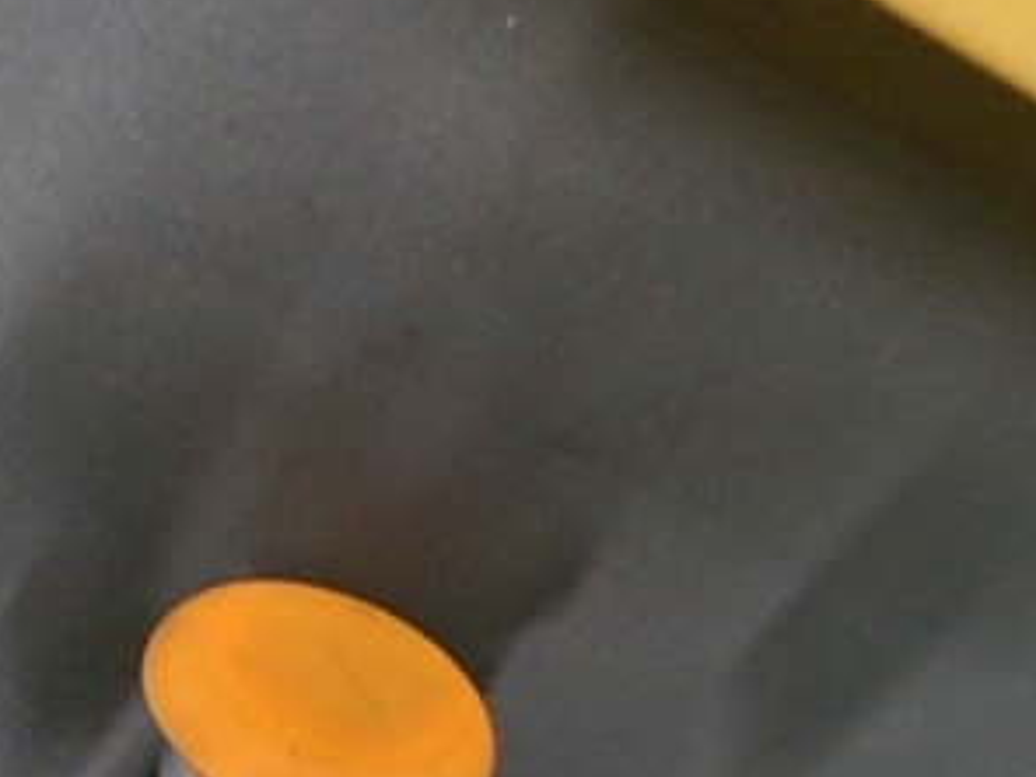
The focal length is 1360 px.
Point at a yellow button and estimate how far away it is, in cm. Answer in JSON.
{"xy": [323, 719], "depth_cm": 13.9}
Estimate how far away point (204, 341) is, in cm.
15.0
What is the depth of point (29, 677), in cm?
16.5
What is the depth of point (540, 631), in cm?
16.4
